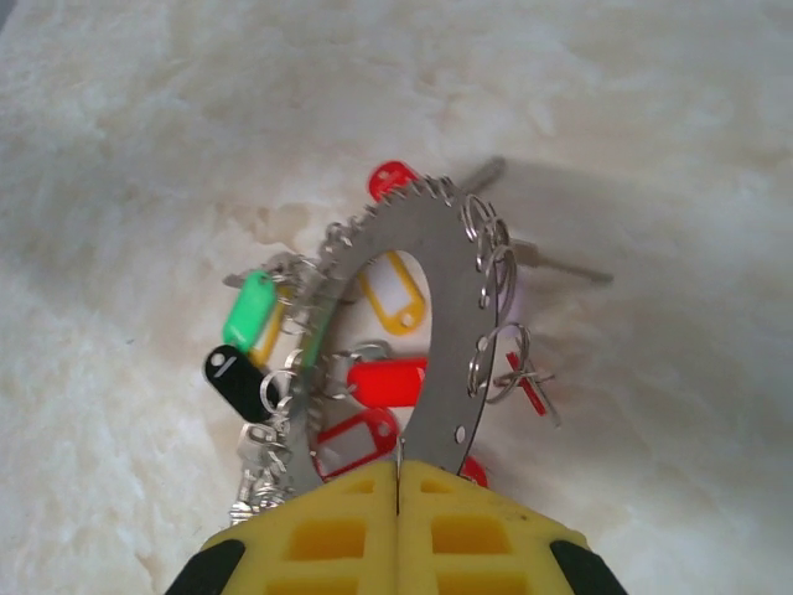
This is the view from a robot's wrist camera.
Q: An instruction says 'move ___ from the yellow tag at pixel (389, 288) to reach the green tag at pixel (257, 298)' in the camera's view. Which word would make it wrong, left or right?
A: right
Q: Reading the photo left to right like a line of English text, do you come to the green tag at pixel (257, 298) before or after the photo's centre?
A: before
